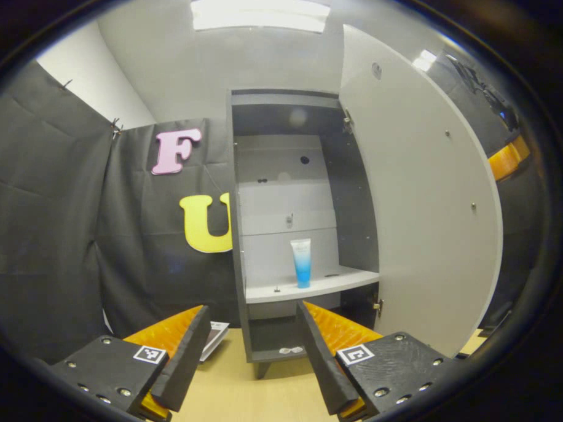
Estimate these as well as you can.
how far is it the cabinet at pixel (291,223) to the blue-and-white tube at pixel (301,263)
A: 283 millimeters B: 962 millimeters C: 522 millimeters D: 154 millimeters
A
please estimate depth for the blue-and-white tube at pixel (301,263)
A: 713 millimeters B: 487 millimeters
B
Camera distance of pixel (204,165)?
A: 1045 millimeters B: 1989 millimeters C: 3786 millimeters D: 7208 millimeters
A
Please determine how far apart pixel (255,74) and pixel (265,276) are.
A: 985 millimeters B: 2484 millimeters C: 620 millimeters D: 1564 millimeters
B
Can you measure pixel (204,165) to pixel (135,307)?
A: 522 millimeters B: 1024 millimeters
B
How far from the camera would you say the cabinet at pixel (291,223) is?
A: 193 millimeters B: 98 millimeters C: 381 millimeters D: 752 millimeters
D
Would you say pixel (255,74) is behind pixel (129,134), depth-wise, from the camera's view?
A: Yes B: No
A
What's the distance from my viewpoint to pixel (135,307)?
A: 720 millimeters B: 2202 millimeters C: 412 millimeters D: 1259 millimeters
A
